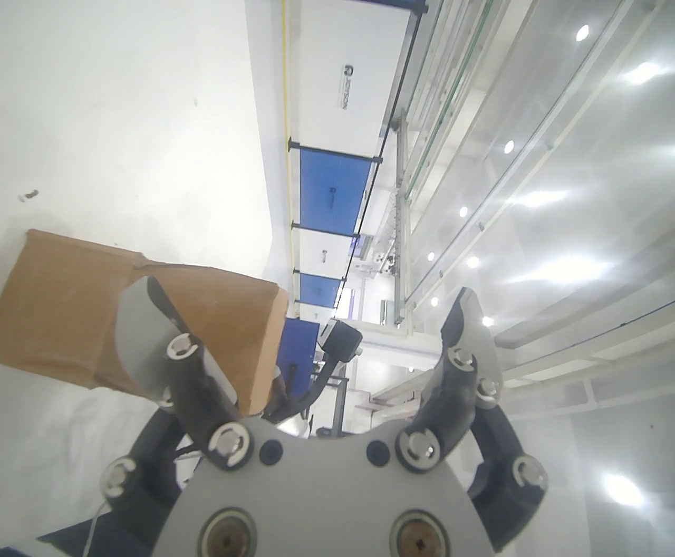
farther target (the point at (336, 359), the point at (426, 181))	The point at (426, 181).
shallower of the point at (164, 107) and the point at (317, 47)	The point at (164, 107).
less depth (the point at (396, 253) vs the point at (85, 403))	The point at (85, 403).
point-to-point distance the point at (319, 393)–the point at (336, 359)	40 millimeters.
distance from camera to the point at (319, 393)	254 millimeters.
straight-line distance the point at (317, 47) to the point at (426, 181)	4079 millimeters.
